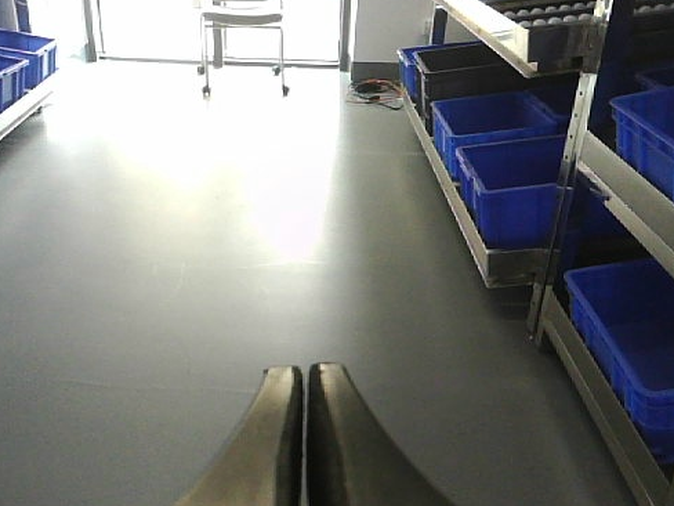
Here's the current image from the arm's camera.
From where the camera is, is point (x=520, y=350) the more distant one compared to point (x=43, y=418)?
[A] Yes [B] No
A
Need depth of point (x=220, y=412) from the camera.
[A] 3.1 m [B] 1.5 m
B
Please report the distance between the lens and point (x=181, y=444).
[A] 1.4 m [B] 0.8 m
A
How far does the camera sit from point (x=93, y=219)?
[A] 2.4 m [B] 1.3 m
A
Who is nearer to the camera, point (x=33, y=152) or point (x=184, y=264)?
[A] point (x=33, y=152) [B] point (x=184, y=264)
B
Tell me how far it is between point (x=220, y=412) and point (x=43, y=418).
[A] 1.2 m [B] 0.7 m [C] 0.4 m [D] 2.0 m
C
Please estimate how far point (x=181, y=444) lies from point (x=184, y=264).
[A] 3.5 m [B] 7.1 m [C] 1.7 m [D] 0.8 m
D
